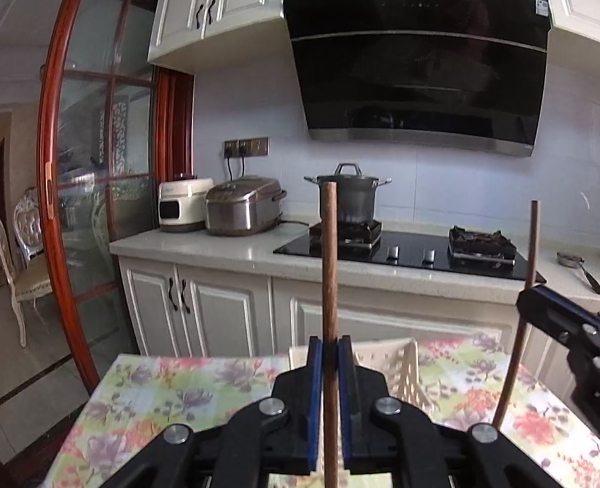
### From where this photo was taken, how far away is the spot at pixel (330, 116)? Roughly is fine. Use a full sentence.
The distance between the camera and the spot at pixel (330, 116) comes out to 114 cm.

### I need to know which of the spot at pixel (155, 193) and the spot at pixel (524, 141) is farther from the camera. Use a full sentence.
From the camera's viewpoint, the farther of the spot at pixel (155, 193) and the spot at pixel (524, 141) is the spot at pixel (155, 193).

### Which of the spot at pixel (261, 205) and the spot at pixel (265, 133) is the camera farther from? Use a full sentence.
Between the spot at pixel (261, 205) and the spot at pixel (265, 133), the object deeper in the scene is the spot at pixel (265, 133).

